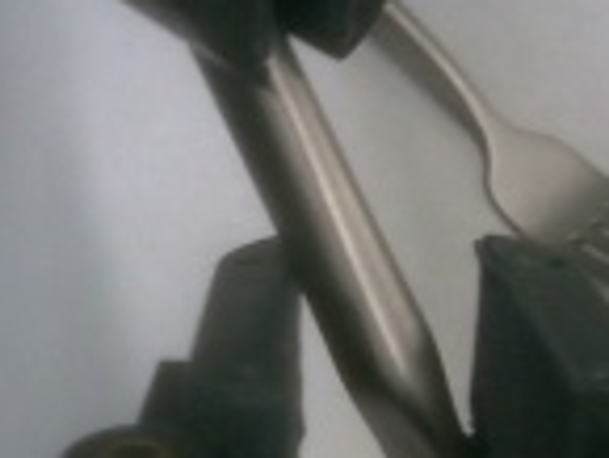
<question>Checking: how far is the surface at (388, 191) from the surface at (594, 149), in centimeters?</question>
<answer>about 4.7 cm</answer>
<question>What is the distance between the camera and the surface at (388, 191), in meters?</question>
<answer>about 0.183 m</answer>
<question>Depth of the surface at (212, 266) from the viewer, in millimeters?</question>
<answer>about 173 mm</answer>
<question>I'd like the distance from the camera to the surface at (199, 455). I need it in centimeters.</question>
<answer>about 7.0 cm</answer>
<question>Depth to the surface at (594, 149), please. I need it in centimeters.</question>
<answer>about 19.3 cm</answer>
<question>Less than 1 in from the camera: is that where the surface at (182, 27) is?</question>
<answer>no</answer>
